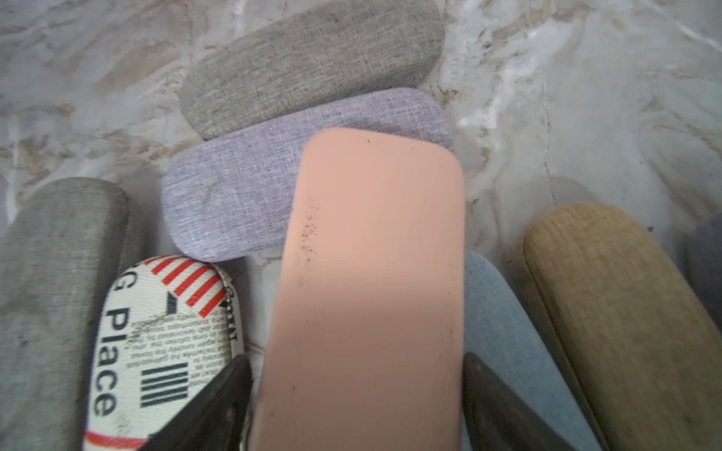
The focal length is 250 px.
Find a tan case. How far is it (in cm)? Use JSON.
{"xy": [362, 378], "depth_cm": 7.8}
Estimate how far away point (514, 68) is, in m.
0.169
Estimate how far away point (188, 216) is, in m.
0.129
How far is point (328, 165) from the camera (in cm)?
9.9
